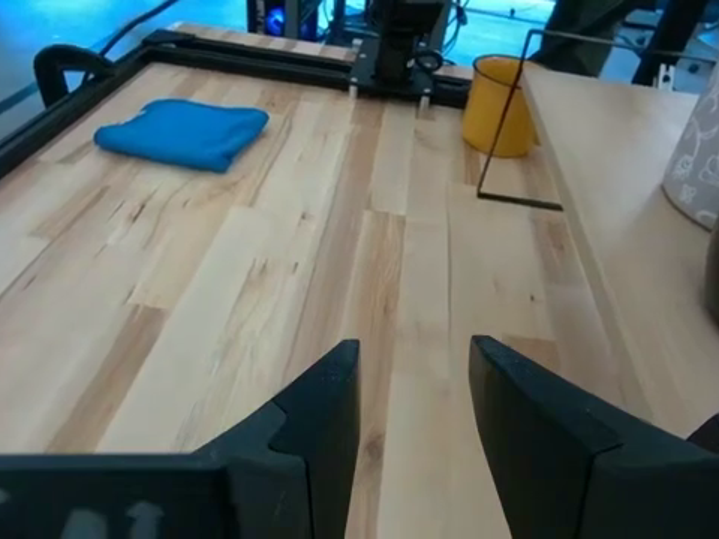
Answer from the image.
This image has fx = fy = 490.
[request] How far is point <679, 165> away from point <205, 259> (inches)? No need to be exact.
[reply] approximately 14in
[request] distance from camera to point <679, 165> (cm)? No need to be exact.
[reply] approximately 29cm
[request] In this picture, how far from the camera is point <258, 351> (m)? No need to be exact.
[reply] approximately 0.36m
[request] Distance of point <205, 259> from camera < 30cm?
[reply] no
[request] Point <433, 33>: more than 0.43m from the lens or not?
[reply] yes
